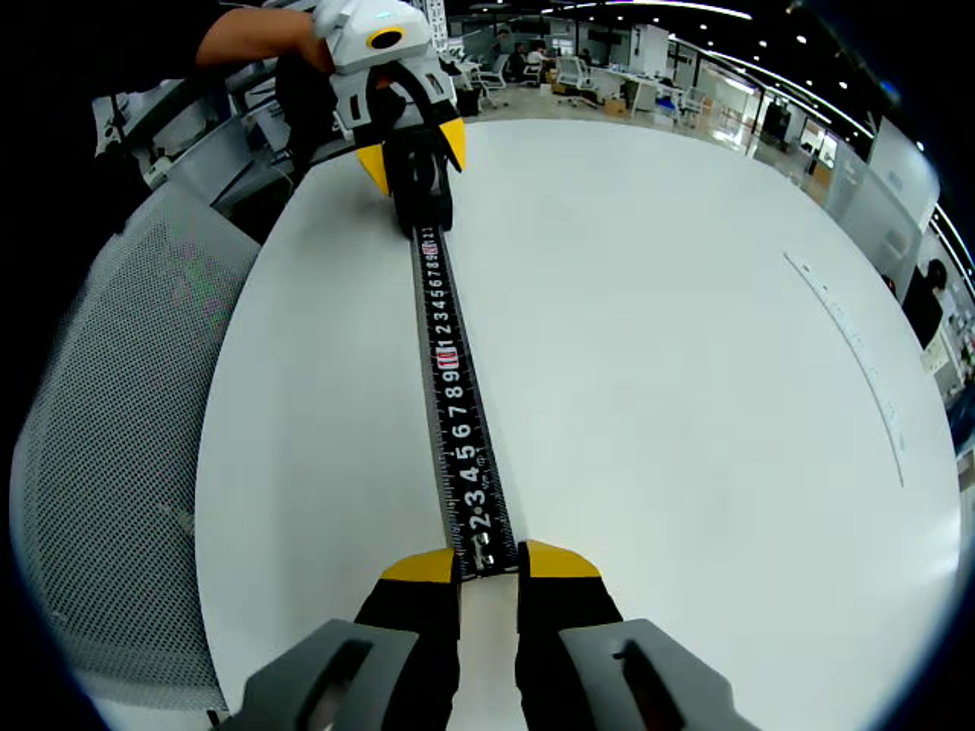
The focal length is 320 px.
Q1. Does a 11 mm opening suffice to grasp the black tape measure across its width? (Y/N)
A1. N.

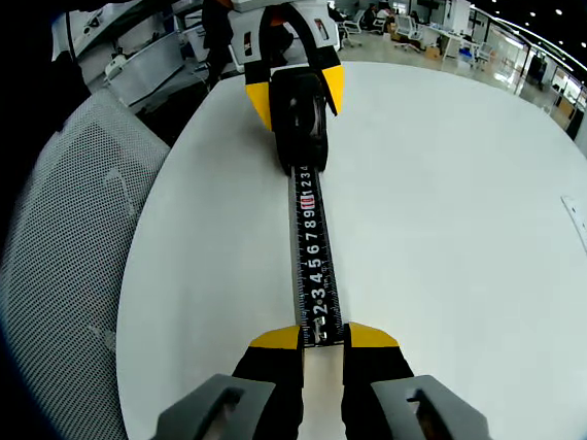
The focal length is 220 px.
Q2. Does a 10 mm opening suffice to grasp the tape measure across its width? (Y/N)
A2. N.

